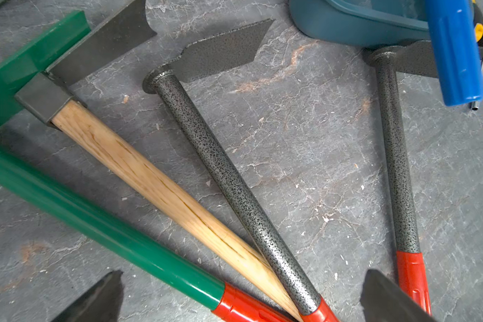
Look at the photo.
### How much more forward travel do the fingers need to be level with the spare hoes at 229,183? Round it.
Around 11 centimeters forward.

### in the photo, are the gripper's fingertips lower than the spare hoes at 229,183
Yes.

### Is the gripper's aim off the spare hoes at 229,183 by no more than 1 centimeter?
No.

